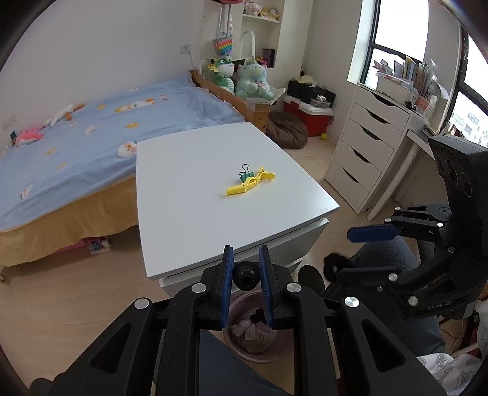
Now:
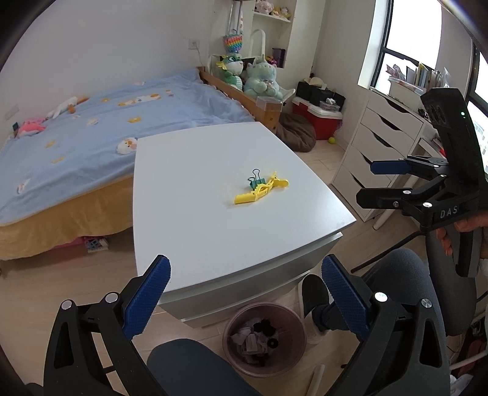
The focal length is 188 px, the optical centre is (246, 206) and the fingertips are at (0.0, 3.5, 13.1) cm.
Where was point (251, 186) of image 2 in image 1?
[241, 179]
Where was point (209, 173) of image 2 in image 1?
[203, 170]
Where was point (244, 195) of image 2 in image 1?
[235, 187]
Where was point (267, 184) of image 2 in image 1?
[255, 177]
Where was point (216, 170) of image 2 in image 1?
[209, 167]
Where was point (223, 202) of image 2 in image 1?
[216, 194]
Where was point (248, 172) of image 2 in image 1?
[238, 168]
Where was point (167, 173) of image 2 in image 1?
[167, 173]
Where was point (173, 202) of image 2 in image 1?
[173, 197]
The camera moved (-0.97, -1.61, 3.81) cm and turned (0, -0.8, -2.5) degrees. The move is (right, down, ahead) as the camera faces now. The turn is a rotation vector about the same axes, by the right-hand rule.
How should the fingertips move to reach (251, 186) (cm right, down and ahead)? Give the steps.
Match in image 1: (241, 179)
Lens distortion: small
Without the rotation = (241, 179) rotated by (0, 0.8, 2.5) degrees = (245, 179)
Parallax in y = 179 - 186 = -7 px, too small to triangulate
Depth ~ 31.3 cm
Right of the camera = (x - centre x) * depth / focal length = (251 - 246) * 31.3 / 188 = 0.8 cm
Down from the camera = (y - centre y) * depth / focal length = (186 - 206) * 31.3 / 188 = -3.3 cm
From the fingertips = (right, down, depth) - fingertips = (0.8, -3.3, 31.3) - (0.0, 3.5, 13.1) = (0.8, -6.8, 18.2) cm
Would closing now pinch that exact spot? no
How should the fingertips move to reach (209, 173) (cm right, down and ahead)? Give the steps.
Match in image 1: (203, 170)
Lens distortion: small
Without the rotation = (203, 170) rotated by (0, 0.8, 2.5) degrees = (207, 168)
Parallax in y = 168 - 173 = -5 px, too small to triangulate
Depth ~ 32.6 cm
Right of the camera ~ -6.6 cm
Down from the camera ~ -5.9 cm
From the fingertips = (right, down, depth) - fingertips = (-6.6, -5.9, 32.6) - (0.0, 3.5, 13.1) = (-6.6, -9.4, 19.5) cm
Would closing now pinch that exact spot? no
